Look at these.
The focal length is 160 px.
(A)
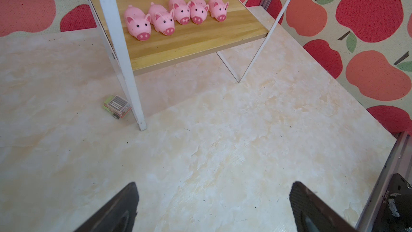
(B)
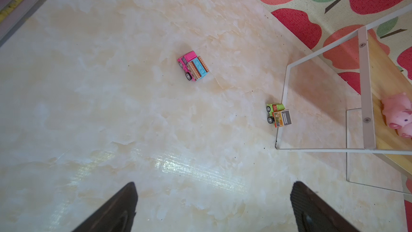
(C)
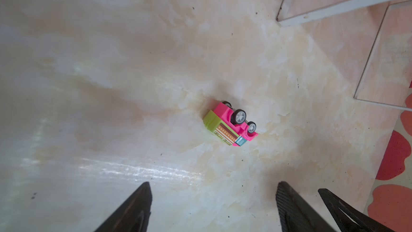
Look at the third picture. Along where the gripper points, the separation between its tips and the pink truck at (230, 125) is 2.4 inches.
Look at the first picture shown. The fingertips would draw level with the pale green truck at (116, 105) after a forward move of 8.1 inches.
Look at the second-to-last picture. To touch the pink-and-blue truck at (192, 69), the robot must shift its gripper 1.2 inches to the left, 0.5 inches up and 7.1 inches forward.
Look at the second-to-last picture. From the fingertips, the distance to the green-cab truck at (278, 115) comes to 10.4 inches.
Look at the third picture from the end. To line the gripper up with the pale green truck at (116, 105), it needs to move 7.2 inches to the left.
